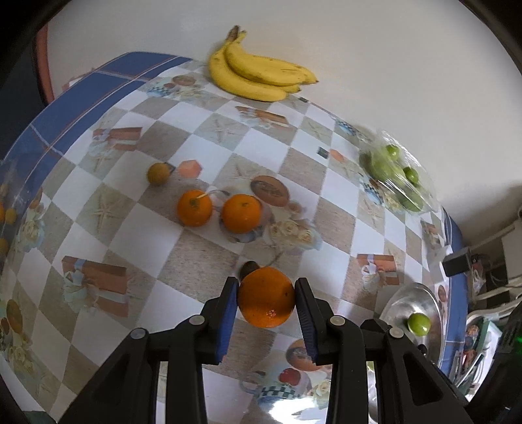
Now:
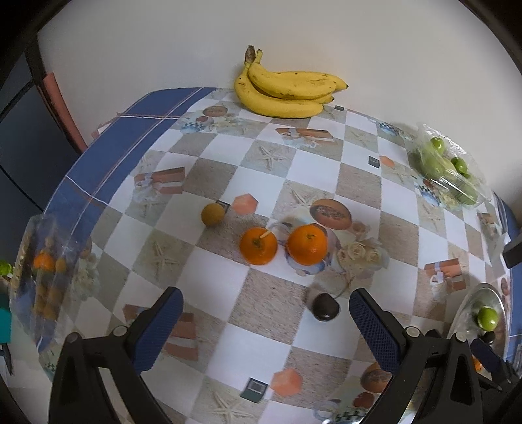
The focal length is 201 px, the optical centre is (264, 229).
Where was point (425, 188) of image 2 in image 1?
[370, 186]
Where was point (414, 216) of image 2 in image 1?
[353, 208]
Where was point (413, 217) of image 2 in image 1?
[352, 209]
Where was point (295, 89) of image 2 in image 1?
[265, 73]
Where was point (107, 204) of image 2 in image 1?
[62, 155]
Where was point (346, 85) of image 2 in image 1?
[316, 80]
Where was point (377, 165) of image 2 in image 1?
[326, 156]
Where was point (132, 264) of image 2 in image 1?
[76, 216]
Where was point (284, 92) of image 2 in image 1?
[254, 74]
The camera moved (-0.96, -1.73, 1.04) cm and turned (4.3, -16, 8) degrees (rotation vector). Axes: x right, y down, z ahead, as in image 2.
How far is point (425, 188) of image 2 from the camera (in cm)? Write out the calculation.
In image 1: (370, 186)
Lens distortion: too large to triangulate
Depth ≈ 25.1 cm
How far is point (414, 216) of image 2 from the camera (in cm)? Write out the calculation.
In image 1: (353, 208)
Lens distortion: too large to triangulate
Depth ≈ 22.7 cm
